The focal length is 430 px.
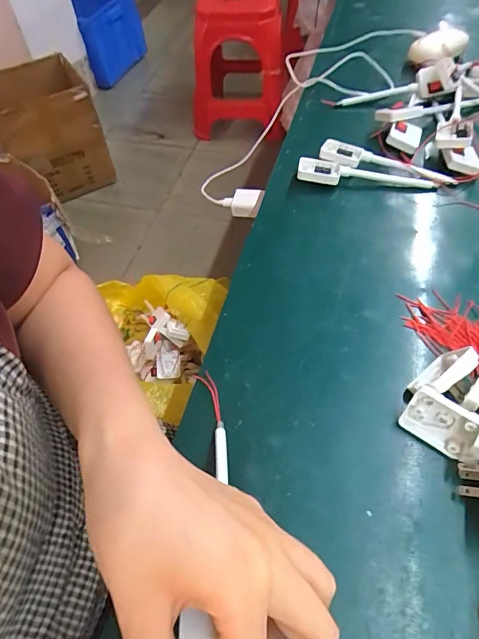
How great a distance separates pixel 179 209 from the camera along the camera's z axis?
1.45 metres

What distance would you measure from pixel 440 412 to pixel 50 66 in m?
1.61

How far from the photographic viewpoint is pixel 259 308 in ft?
1.31

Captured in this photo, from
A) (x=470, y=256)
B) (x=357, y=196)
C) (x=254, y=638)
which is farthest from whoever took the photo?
(x=357, y=196)

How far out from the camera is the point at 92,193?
1497 mm

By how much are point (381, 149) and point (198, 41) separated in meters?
1.30

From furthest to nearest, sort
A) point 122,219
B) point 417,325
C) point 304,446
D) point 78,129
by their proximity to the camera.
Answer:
point 122,219 → point 78,129 → point 417,325 → point 304,446

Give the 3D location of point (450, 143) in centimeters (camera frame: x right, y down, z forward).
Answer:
(24.1, -20.0, 49.1)

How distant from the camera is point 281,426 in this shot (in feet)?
1.09

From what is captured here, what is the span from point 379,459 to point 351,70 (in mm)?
561

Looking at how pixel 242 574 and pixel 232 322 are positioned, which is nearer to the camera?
pixel 242 574

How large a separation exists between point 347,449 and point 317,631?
15.4cm

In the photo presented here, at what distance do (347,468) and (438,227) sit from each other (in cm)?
28.8

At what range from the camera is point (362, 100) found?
1.984 feet

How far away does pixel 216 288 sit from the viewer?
740mm

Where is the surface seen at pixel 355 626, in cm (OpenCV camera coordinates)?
(7.1, 18.7, 26.1)

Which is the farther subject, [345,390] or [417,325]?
[417,325]

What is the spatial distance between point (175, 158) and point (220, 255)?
1.482ft

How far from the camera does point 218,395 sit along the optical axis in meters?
0.35

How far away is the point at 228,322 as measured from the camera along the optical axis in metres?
0.40

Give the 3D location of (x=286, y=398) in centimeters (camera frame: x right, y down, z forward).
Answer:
(3.8, 6.4, 34.8)

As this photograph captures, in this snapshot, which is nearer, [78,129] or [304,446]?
[304,446]

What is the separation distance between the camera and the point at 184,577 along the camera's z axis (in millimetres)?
170
